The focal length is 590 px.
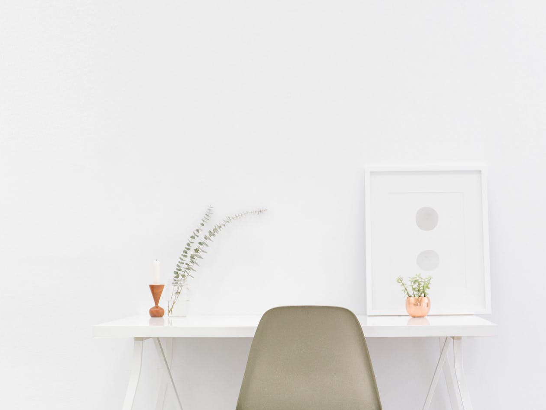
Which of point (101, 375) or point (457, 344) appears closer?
point (457, 344)

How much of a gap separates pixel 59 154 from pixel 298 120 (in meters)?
1.02

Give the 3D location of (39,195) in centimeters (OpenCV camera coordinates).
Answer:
(-98, -4, 251)

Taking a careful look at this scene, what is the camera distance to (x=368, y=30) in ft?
7.90

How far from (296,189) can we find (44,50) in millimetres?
1238

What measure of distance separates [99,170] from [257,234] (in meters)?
0.72

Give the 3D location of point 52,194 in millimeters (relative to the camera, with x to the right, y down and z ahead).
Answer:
(-922, -46, 2501)

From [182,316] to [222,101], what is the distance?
2.91 ft

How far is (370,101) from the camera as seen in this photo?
2.38m

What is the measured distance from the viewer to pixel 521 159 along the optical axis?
2.31 metres

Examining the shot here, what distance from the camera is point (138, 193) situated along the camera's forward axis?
245cm

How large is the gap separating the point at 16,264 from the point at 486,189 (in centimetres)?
195

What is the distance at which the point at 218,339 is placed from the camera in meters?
2.40

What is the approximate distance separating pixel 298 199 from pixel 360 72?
58 cm

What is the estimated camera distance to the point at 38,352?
2470mm

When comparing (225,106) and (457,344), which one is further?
(225,106)

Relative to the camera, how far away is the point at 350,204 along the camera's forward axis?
2357 mm

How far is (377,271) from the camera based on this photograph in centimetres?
227

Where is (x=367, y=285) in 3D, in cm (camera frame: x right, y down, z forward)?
(36, 31, 224)

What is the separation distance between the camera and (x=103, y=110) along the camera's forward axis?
2.50 m
